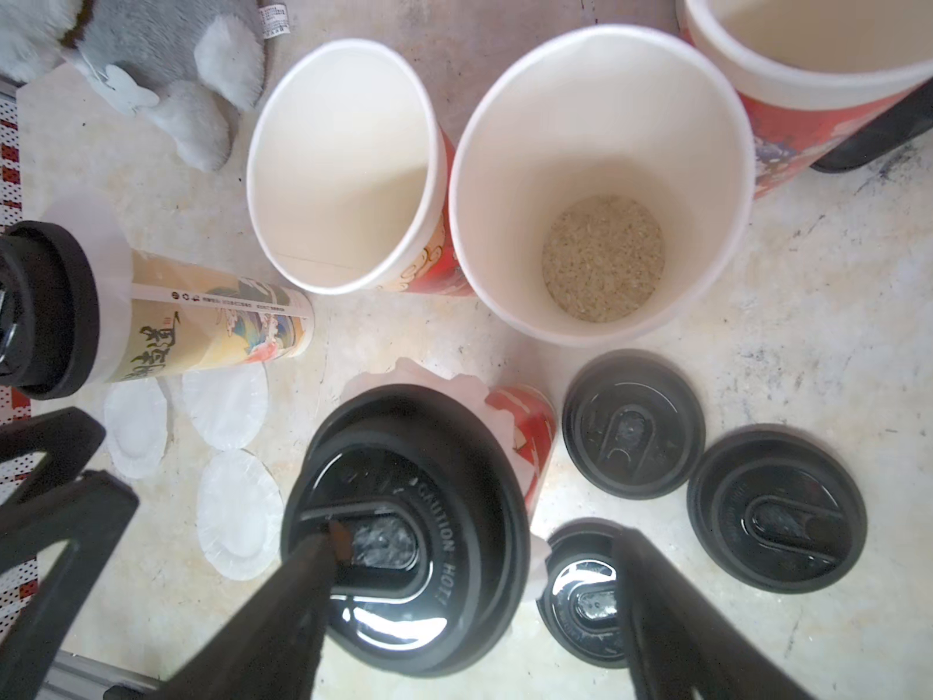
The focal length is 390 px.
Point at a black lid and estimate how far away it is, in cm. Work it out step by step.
Pixel: (774, 499)
Edges: (741, 580), (814, 444)
Apparent size = √((814 − 741)² + (580 − 444)²) = 154 px
Real size ≈ 8.7 cm
Distance = focal length × real size / apparent size = 390 × 8.7 / 154 = 22.0 cm
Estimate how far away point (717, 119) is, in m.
0.109
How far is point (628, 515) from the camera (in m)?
0.272
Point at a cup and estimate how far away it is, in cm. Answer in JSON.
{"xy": [350, 158], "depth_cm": 19.8}
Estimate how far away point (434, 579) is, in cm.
11.8
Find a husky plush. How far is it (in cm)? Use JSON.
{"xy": [155, 54], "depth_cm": 31.7}
